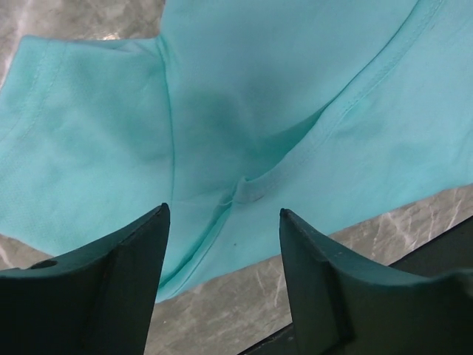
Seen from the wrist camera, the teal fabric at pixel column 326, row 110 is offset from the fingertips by 7 centimetres to the right.
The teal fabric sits 20 centimetres from the camera.
